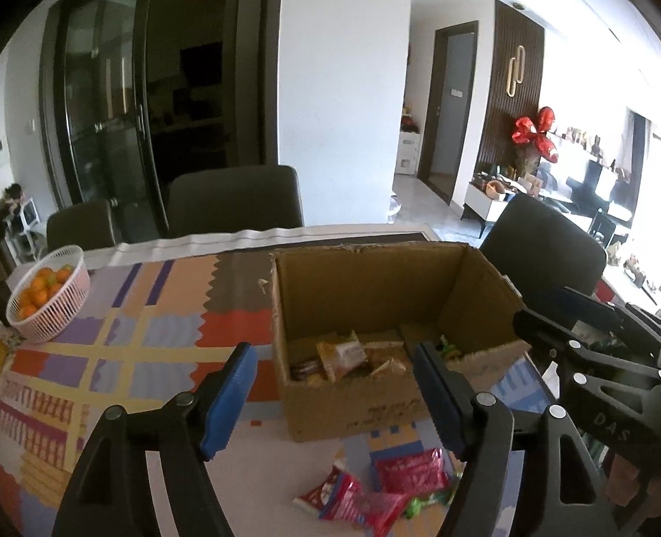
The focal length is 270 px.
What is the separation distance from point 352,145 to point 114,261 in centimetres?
112.0

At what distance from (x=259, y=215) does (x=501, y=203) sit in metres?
2.054

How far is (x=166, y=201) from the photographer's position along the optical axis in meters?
1.395

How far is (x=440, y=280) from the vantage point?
0.319 meters

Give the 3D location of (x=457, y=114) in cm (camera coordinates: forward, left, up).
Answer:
(262.3, -154.6, 190.8)

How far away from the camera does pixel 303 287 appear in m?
0.290

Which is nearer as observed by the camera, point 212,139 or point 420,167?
point 212,139

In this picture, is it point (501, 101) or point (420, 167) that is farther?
point (420, 167)

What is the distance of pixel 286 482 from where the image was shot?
0.677ft

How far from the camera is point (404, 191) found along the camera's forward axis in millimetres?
2869

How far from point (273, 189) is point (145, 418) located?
0.662 m

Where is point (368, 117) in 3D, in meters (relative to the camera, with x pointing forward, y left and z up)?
(1.135, -0.179, 0.726)

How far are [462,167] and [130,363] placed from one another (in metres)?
2.805

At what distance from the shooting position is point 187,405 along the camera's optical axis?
0.229ft

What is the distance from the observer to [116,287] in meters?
0.420

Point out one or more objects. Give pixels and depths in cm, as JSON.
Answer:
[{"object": "open cardboard box", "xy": [363, 280], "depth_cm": 29.8}]

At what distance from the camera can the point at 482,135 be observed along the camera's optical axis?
1.900 m

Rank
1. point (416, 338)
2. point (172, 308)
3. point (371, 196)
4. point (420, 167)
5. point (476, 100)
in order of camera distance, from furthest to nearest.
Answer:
point (420, 167)
point (476, 100)
point (371, 196)
point (172, 308)
point (416, 338)
